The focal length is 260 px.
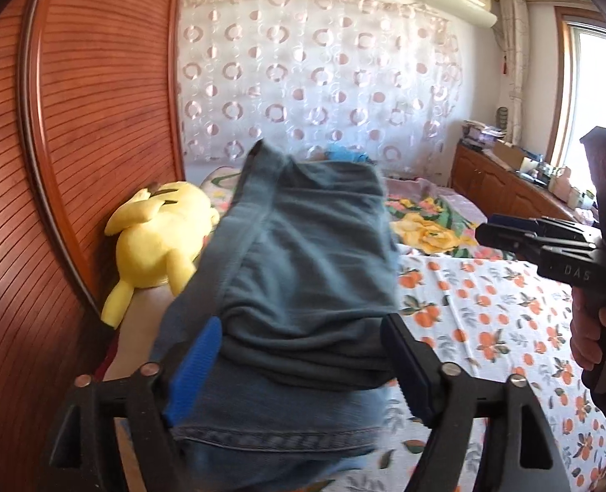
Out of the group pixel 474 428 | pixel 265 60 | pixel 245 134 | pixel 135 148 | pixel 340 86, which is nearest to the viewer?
pixel 474 428

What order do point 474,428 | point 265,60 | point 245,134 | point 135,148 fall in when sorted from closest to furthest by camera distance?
point 474,428 < point 135,148 < point 265,60 < point 245,134

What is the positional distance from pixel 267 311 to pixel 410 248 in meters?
0.707

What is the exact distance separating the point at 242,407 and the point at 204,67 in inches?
72.04

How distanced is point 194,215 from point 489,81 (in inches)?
89.00

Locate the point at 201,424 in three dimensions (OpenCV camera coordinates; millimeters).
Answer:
(-45, 79, 87)

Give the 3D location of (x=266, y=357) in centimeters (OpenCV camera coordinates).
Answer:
(-1.6, 5.0, 10.8)

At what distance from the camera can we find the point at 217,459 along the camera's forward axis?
77mm

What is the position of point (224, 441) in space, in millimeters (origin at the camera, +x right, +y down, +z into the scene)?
(-33, 83, 83)

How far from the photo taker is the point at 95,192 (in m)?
0.420

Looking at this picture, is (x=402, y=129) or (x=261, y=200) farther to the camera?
(x=402, y=129)

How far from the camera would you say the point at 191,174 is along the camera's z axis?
1.741 m

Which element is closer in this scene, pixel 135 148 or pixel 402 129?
pixel 135 148

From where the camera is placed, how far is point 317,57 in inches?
52.62

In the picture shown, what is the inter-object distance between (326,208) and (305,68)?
1640 mm

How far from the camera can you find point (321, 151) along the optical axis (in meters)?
1.734

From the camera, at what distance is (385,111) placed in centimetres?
156.5

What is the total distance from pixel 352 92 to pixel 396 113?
1.126 ft

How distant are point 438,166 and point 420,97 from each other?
569 millimetres

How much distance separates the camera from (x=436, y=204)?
1.083m

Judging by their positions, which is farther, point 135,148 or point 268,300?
point 135,148

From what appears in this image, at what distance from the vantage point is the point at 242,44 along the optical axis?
123.4cm

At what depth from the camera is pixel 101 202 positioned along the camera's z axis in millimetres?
448
